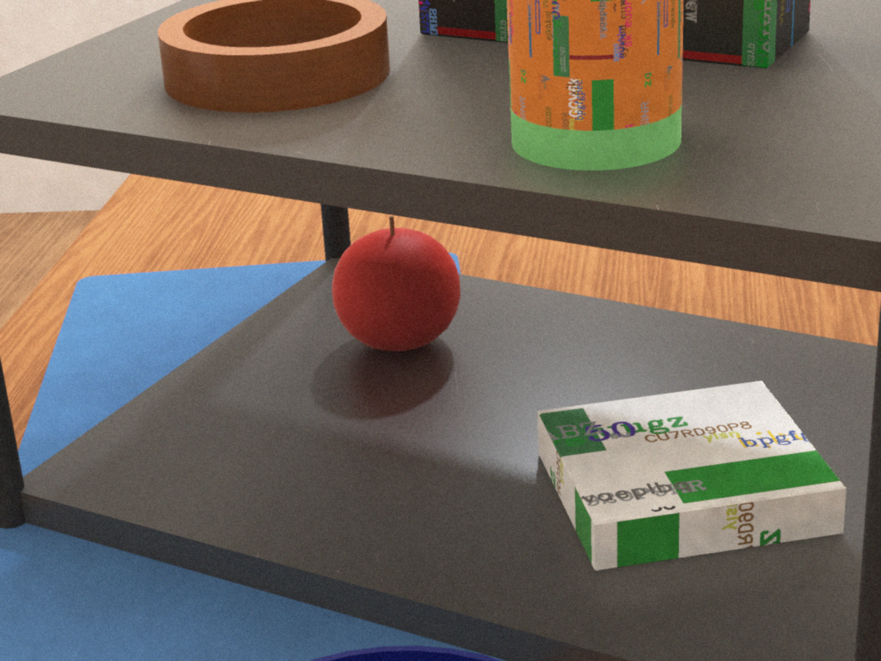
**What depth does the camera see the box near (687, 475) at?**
Approx. 0.718 meters.

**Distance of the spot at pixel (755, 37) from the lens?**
Approx. 0.685 meters.

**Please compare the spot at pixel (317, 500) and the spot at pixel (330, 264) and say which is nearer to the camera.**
The spot at pixel (317, 500).

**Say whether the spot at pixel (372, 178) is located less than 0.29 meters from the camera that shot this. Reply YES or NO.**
NO.

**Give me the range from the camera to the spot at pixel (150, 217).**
Approx. 1.145 meters.

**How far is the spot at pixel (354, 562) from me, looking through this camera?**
Approx. 0.714 meters.

